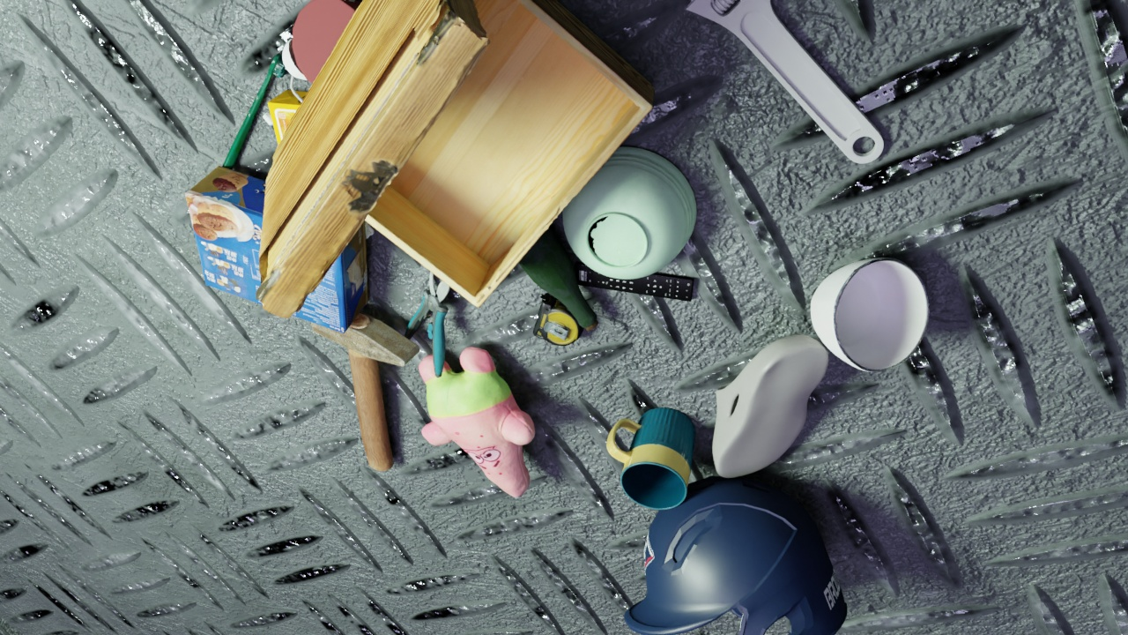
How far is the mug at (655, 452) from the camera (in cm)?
103.4
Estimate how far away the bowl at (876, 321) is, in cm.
83.9
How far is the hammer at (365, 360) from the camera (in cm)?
115.8
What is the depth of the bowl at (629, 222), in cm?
87.1
